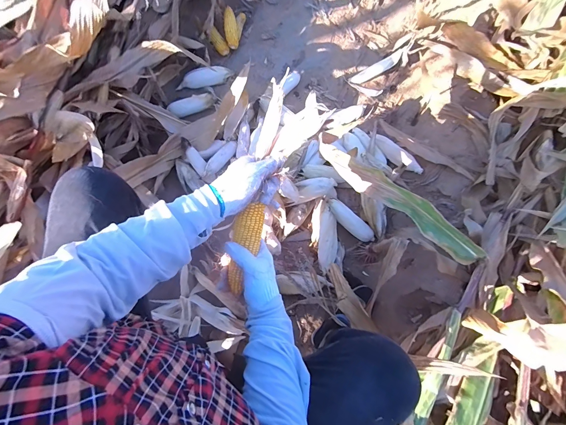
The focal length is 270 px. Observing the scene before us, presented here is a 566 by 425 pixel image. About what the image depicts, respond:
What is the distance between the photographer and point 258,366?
1.426ft

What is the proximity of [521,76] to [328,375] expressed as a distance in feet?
4.18

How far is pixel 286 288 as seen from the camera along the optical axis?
35.03 inches

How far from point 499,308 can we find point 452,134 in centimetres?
60.9

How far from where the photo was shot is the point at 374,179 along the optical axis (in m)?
0.76

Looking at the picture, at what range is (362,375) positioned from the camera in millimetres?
398

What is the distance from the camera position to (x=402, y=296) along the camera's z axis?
84.4 cm

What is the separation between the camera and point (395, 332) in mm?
817

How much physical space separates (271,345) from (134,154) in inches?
32.87

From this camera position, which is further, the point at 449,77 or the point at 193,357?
the point at 449,77

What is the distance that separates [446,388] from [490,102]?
100.3 cm

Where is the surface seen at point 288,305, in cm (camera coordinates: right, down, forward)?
(1.9, 30.0, 88.6)

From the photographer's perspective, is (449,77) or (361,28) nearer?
(449,77)

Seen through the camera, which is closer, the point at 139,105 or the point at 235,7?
the point at 139,105

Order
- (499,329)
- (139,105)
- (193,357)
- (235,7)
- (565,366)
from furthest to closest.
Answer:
(235,7) → (139,105) → (565,366) → (499,329) → (193,357)

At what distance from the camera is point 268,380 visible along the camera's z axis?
0.41m

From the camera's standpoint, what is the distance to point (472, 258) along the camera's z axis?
0.75 meters

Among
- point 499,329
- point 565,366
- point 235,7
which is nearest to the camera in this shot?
point 499,329

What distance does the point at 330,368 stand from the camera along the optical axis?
1.386ft

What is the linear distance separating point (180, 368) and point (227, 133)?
0.88 metres

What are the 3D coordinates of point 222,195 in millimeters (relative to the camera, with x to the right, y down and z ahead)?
(-93, -26, 419)

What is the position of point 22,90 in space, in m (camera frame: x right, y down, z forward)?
(-0.583, -0.274, 0.614)

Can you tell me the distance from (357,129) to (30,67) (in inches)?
37.74
